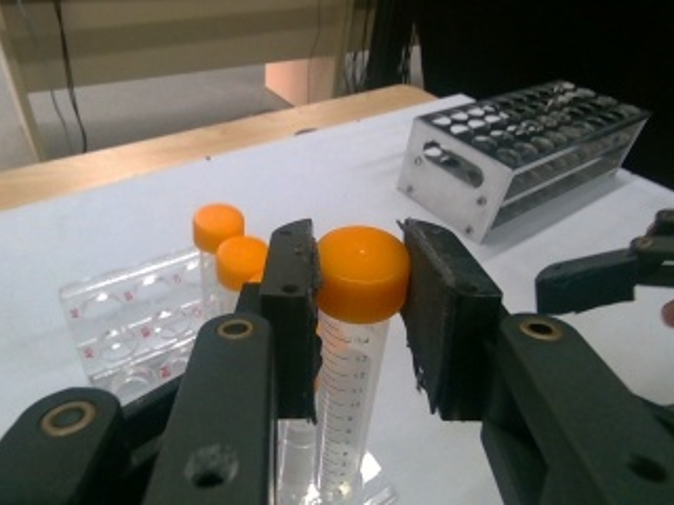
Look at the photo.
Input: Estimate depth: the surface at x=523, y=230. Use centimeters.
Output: The distance between the lens and the surface at x=523, y=230 is 41.6 cm.
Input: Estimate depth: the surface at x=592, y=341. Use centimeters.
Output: In this image, the depth of the surface at x=592, y=341 is roughly 32.3 cm.
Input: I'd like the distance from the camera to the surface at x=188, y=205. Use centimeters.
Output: The surface at x=188, y=205 appears at a camera distance of 38.6 cm.
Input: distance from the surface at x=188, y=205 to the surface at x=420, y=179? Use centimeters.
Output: distance from the surface at x=188, y=205 to the surface at x=420, y=179 is roughly 20.7 cm
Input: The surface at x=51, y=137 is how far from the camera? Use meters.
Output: From the viewpoint of this photo, the surface at x=51, y=137 is 1.564 m away.
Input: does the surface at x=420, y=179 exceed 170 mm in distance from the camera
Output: Yes.
